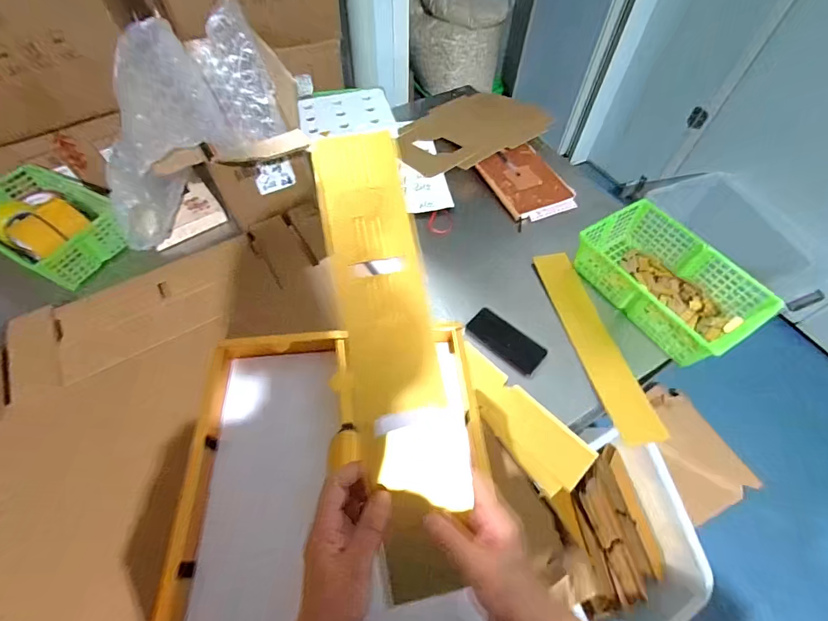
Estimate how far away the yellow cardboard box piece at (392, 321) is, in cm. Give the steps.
Opposite edges: (368, 133), (426, 503)
Real span ≈ 35.3 cm
Span in the image = √((426 − 368)² + (503 − 133)²) = 375 px
Focal length ≈ 380 px
Distance = focal length × real span ÷ span in the image = 380 × 35.3 ÷ 375 = 35.8 cm
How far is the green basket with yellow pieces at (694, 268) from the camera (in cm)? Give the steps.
Opposite edges: (603, 217), (739, 343)
Real span ≈ 38.6 cm
Span in the image = √((739 − 603)² + (343 − 217)²) = 185 px
Distance = focal length × real span ÷ span in the image = 380 × 38.6 ÷ 185 = 79.3 cm
